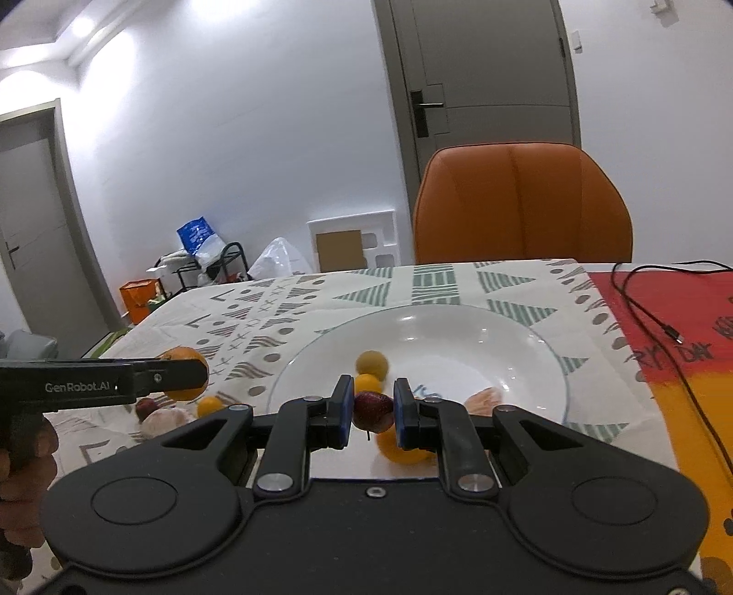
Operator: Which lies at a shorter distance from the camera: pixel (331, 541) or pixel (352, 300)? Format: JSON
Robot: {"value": "pixel (331, 541)"}
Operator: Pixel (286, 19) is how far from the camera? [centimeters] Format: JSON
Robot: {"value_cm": 125.4}
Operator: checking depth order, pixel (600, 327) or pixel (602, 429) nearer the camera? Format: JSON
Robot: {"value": "pixel (602, 429)"}
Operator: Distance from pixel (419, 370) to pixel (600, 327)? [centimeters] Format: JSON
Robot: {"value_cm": 17.9}
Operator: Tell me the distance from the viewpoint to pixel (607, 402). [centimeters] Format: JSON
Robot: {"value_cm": 20.2}
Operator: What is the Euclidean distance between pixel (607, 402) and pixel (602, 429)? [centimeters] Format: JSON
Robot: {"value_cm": 2.5}
